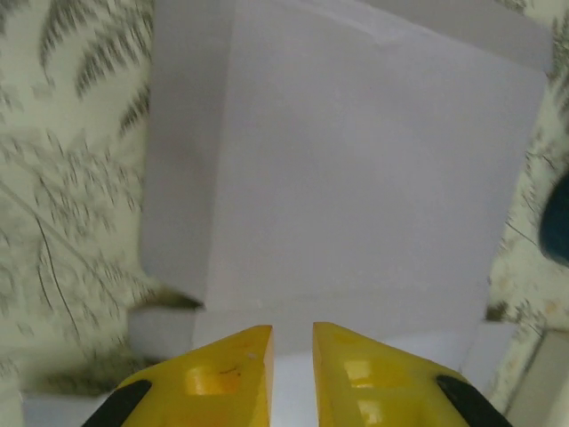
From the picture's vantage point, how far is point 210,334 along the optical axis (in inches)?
6.59

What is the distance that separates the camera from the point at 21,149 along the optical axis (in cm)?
11.6

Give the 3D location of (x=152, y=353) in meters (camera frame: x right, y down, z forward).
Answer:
(-0.062, 0.064, 0.157)

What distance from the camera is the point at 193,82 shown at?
0.133 meters

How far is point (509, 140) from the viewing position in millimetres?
223

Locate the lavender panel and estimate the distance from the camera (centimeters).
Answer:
[356,178], 17.8 centimeters

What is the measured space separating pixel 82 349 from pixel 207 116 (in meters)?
0.110

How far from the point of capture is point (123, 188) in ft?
0.435

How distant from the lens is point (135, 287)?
145mm

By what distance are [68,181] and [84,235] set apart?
21 mm

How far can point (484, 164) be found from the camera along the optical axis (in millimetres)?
219

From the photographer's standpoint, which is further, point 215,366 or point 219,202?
point 219,202

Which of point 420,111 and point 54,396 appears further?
point 420,111

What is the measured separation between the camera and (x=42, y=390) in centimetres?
14.1

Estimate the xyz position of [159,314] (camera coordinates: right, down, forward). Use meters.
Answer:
(-0.057, 0.045, 0.153)

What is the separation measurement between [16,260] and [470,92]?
9.14 inches

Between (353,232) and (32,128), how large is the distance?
14.7cm

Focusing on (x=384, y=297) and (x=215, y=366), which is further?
(x=384, y=297)
